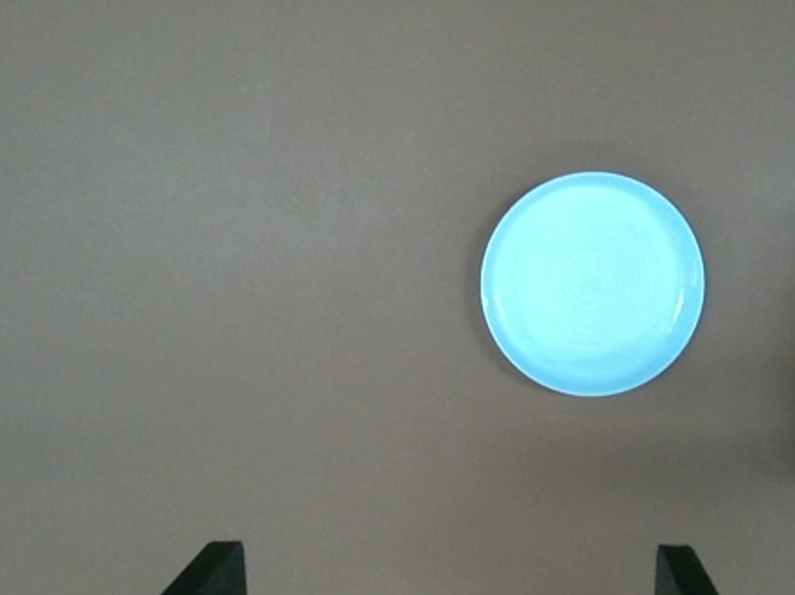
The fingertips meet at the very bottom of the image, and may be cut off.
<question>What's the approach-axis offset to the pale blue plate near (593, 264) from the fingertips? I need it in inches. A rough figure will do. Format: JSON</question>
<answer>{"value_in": 17}</answer>
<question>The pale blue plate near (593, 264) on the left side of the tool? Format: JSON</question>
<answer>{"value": false}</answer>
